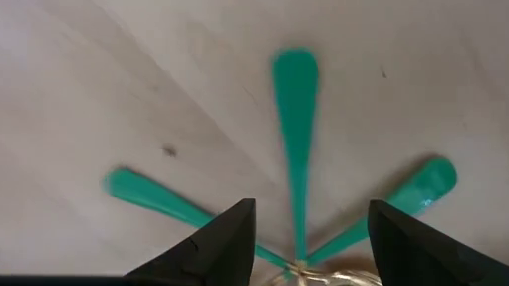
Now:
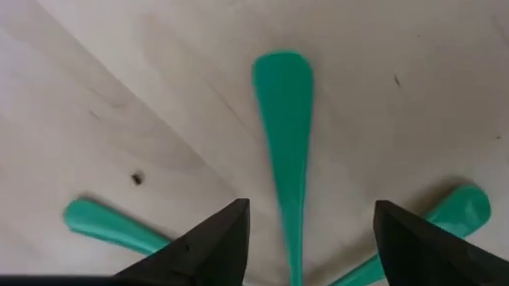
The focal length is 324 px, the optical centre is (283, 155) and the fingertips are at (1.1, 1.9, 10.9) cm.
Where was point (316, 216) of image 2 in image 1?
[318, 185]
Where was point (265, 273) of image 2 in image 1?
[275, 235]
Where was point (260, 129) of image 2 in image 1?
[274, 110]
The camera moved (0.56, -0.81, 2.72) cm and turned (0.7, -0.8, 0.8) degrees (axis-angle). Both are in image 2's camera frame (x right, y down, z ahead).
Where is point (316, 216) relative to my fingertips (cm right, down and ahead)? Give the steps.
Same point in image 1: (318, 185)
Lens distortion: small
With the camera's turn undone = (318, 185) rotated by (-0.7, 0.8, -0.8) degrees = (323, 189)
Parallax in y = 189 - 216 = -27 px
Pixels from centre = 189 - 155 = 34 px
Depth = (focal length * move down - pixels from centre * move ahead) / parallax = (324 * (-0.81) - 34 * 2.72) / (-27) = (-262.44 - 92.48) / (-27) = -354.92 / (-27) = 13.1 cm
Right of the camera = (x - centre x) * depth / focal length = (316 - 283) * 13.1 / 324 = 1.3 cm
Down from the camera = (y - centre y) * depth / focal length = (216 - 155) * 13.1 / 324 = 2.5 cm
Offset = (right, down, depth) - fingertips = (1.3, 2.5, 13.1) - (1.1, 1.9, 10.9) = (0.2, 0.6, 2.2) cm
Between the fingers? no
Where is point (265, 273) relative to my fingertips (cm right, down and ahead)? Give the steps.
Same point in image 1: (275, 235)
Lens distortion: small
With the camera's turn undone = (275, 235) rotated by (-0.7, 0.8, -0.8) degrees = (281, 239)
Parallax in y = 239 - 273 = -34 px
Pixels from centre = 239 - 155 = 84 px
Depth = (focal length * move down - pixels from centre * move ahead) / parallax = (324 * (-0.81) - 84 * 2.72) / (-34) = (-262.44 - 228.48) / (-34) = -490.92 / (-34) = 14.4 cm
Right of the camera = (x - centre x) * depth / focal length = (265 - 283) * 14.4 / 324 = -0.8 cm
Down from the camera = (y - centre y) * depth / focal length = (273 - 155) * 14.4 / 324 = 5.2 cm
Offset = (right, down, depth) - fingertips = (-0.8, 5.2, 14.4) - (1.1, 1.9, 10.9) = (-1.9, 3.3, 3.5) cm
Between the fingers? no
